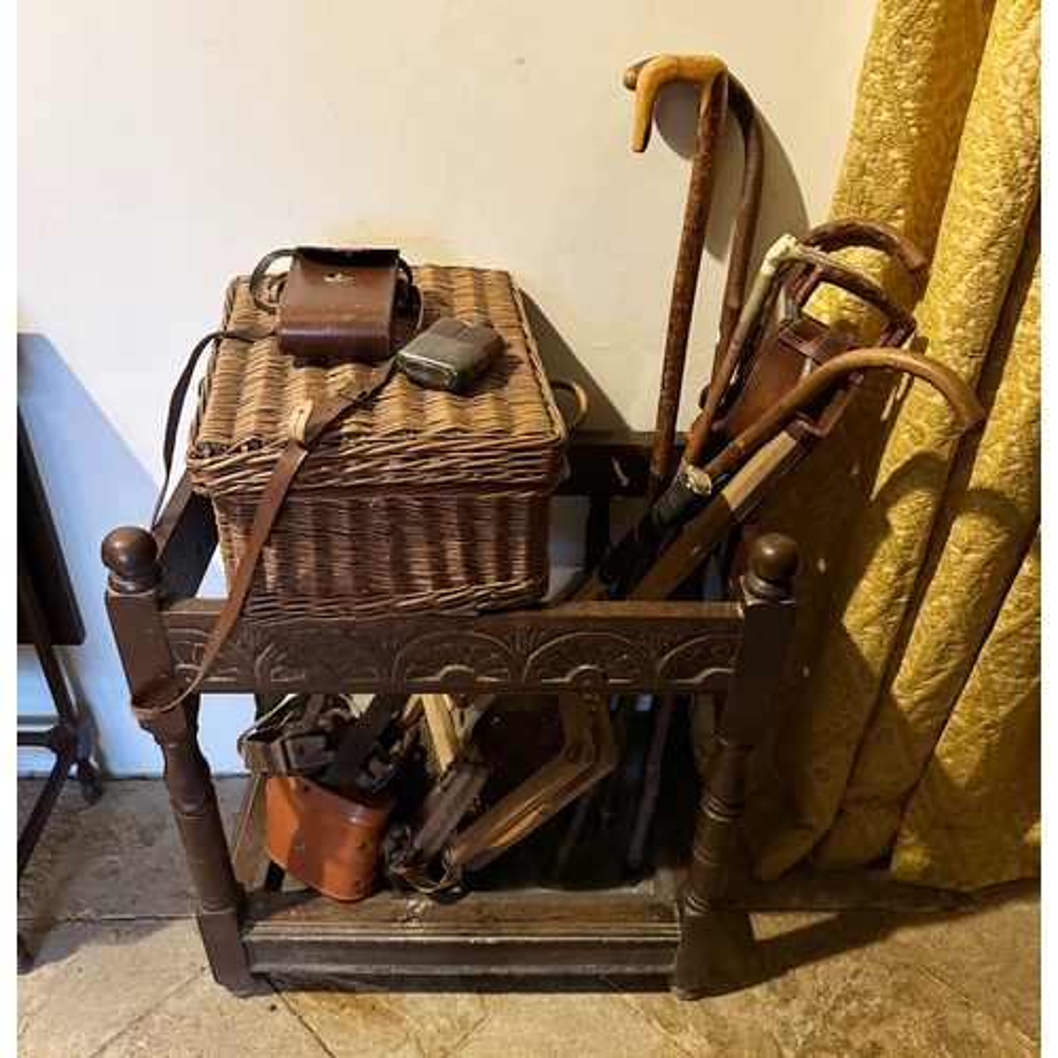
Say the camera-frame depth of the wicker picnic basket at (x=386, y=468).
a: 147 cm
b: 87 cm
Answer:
a: 147 cm
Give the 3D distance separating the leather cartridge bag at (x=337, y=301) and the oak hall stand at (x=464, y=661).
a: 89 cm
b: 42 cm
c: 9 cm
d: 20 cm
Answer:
b: 42 cm
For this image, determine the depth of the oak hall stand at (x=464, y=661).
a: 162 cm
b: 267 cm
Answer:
a: 162 cm
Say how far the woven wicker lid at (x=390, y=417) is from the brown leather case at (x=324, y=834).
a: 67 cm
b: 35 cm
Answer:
a: 67 cm
